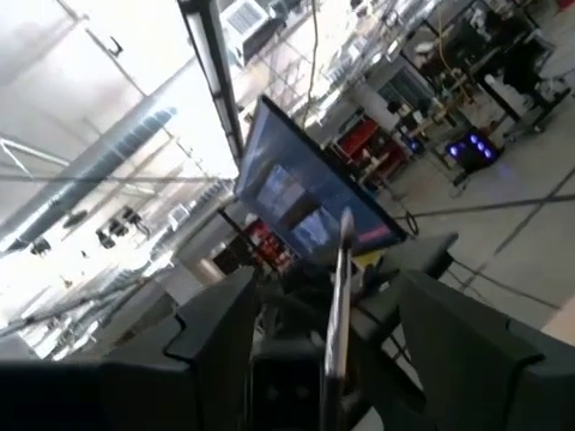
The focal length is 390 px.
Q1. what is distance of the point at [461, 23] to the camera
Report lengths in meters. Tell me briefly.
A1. Looks like 4.24 metres.

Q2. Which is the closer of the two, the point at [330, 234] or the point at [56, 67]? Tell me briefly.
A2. The point at [330, 234], I think.

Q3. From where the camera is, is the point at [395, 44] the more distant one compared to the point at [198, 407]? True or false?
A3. true

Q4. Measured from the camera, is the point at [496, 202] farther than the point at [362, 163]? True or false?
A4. false

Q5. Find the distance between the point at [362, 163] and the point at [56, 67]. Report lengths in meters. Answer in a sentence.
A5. I'd say 3.50 metres.

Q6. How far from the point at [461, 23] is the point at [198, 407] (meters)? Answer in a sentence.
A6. I'd say 5.08 metres.

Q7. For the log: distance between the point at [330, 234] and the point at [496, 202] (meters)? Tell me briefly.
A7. Looks like 3.11 metres.

